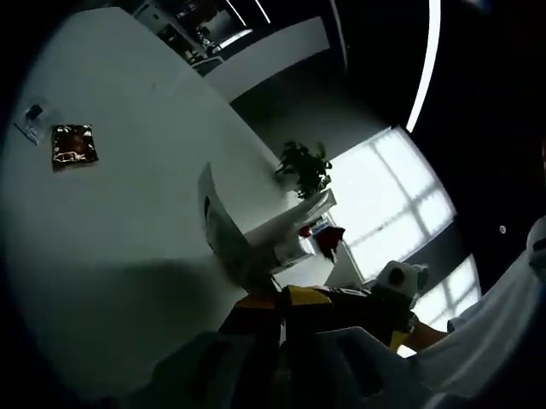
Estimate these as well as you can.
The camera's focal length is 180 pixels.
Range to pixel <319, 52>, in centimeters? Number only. 232.2
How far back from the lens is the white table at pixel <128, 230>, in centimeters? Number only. 13.9
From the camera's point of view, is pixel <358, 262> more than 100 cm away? Yes.
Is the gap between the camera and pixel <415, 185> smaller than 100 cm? No.
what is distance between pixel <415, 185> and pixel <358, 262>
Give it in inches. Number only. 55.6
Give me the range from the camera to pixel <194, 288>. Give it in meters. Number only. 0.182
